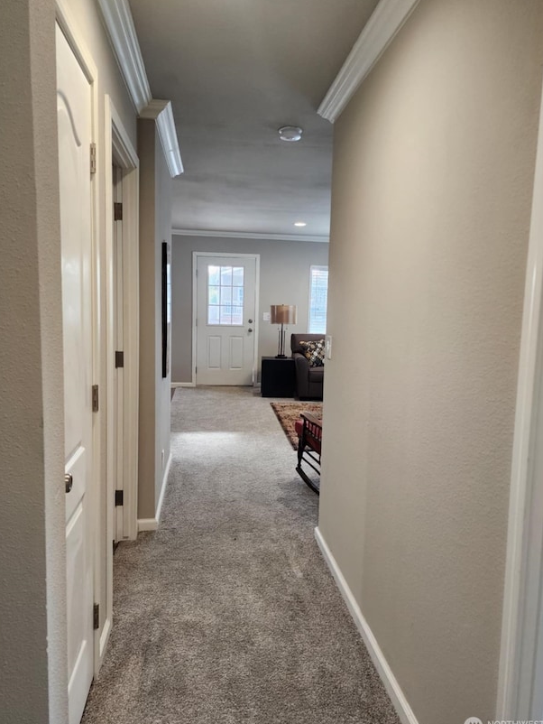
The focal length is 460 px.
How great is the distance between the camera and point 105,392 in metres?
1.72

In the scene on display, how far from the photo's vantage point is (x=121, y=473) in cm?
257

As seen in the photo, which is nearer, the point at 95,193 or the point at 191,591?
the point at 95,193

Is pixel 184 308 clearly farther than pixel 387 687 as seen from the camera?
Yes

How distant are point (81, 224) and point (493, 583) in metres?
1.46

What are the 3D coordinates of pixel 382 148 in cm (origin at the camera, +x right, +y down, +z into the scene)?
(43, -82, 176)

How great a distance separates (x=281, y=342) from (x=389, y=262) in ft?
19.2

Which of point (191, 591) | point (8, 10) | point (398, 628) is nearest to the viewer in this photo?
point (8, 10)

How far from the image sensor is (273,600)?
211cm

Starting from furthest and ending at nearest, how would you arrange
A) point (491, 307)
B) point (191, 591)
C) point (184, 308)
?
point (184, 308)
point (191, 591)
point (491, 307)

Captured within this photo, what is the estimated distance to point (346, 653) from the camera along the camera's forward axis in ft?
5.87

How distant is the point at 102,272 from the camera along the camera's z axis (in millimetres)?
1734

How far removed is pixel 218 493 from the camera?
3335 mm

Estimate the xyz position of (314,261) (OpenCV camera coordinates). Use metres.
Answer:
(0.70, -1.64, 7.52)

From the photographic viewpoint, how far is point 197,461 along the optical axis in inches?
156

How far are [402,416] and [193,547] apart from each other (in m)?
1.59

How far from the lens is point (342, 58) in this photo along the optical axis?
2.01 m

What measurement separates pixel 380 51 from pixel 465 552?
70.1 inches

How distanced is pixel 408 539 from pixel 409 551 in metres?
0.04

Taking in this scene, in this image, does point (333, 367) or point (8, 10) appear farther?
point (333, 367)

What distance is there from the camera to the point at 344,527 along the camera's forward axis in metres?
2.17

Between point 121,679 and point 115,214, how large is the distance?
2059 millimetres

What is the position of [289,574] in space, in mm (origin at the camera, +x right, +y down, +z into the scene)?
(89, 1079, 2331)
